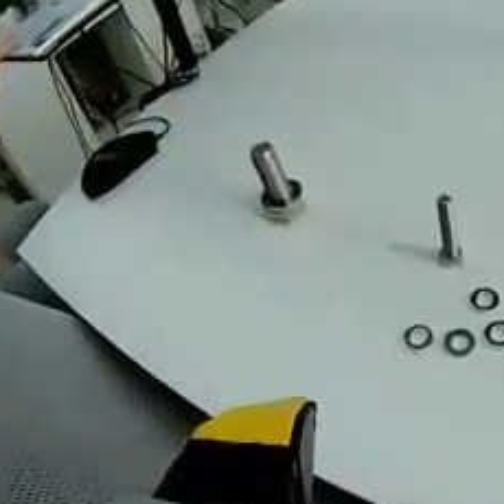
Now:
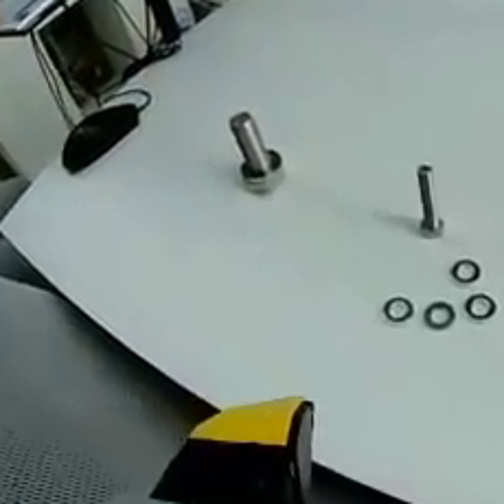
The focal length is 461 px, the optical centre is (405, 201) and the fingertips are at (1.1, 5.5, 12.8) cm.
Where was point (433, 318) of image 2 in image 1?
[452, 345]
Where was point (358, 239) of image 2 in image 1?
[376, 268]
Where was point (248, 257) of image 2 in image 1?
[268, 285]
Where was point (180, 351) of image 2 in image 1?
[200, 373]
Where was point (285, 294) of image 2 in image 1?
[305, 321]
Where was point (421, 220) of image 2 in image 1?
[440, 248]
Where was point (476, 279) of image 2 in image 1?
[495, 306]
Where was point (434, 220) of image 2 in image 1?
[453, 248]
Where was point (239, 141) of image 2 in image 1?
[260, 170]
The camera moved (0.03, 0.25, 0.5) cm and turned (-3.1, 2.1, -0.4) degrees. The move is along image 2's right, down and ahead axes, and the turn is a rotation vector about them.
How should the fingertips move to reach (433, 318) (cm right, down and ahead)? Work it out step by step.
In image 1: (452, 345)
Lens distortion: small
With the camera's turn undone = (452, 345) rotated by (3.1, -2.1, 0.4) degrees = (433, 318)
Disparity in x = 433 - 433 = 0 px, too small to triangulate
Estimated depth ~ 27.9 cm
Right of the camera ~ 1.7 cm
Down from the camera ~ 7.3 cm
From the fingertips = (right, down, depth) - fingertips = (1.7, 7.3, 27.9) - (1.1, 5.5, 12.8) = (0.6, 1.8, 15.1) cm
Between the fingers? no
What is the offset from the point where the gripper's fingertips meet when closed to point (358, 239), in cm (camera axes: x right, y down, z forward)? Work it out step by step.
In image 1: (376, 268)
Lens distortion: small
With the camera's turn undone = (376, 268) rotated by (3.1, -2.1, 0.4) degrees = (359, 243)
Disparity in y = 243 - 239 = 4 px, too small to triangulate
Estimated depth ~ 32.7 cm
Right of the camera = (x - centre x) * depth / focal length = (358 - 405) * 32.7 / 461 = -3.3 cm
Down from the camera = (y - centre y) * depth / focal length = (239 - 201) * 32.7 / 461 = 2.7 cm
From the fingertips = (right, down, depth) - fingertips = (-3.3, 2.7, 32.7) - (1.1, 5.5, 12.8) = (-4.4, -2.8, 19.9) cm
Between the fingers? no
